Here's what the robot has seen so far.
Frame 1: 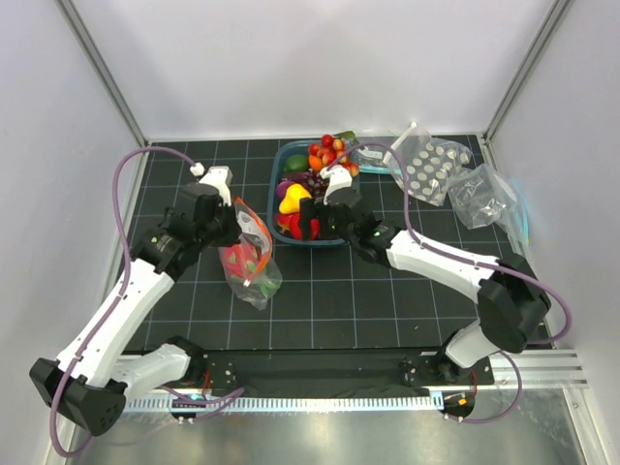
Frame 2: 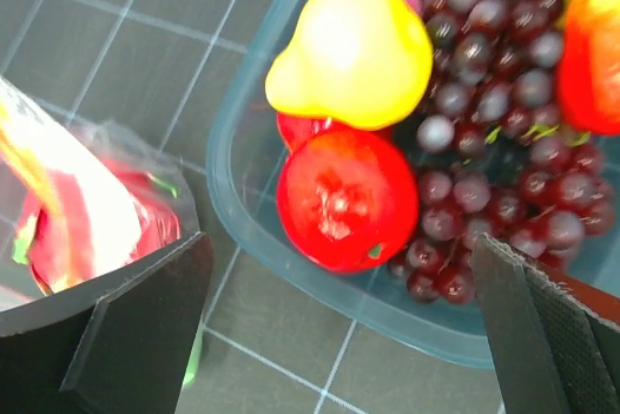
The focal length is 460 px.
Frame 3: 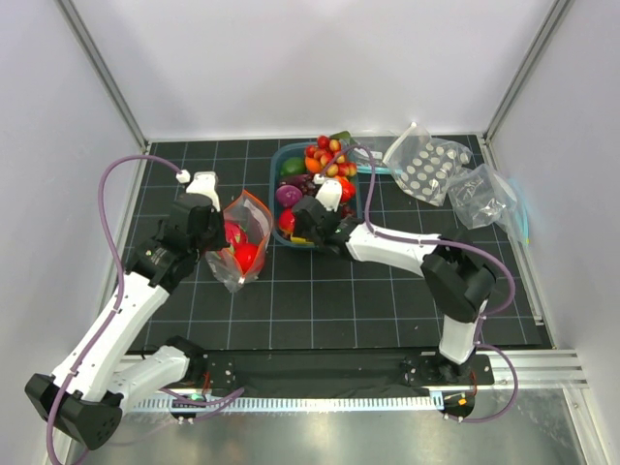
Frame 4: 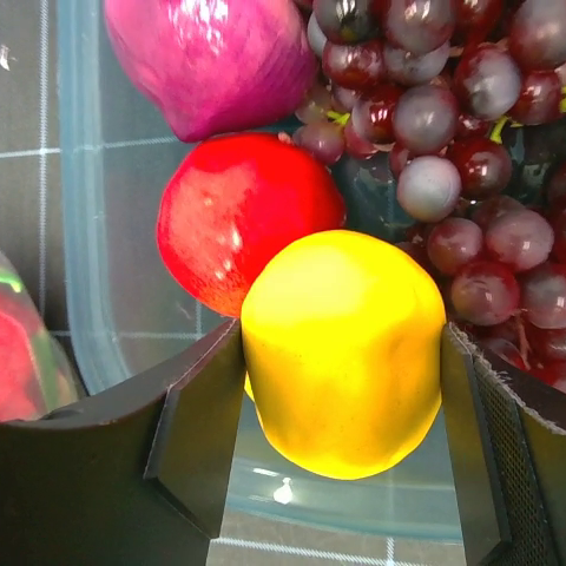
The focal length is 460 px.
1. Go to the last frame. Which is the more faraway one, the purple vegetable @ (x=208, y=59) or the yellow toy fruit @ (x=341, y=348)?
The purple vegetable
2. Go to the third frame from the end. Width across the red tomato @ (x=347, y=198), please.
Around 7.8 cm
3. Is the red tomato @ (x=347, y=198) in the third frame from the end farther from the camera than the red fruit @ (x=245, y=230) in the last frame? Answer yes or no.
Yes
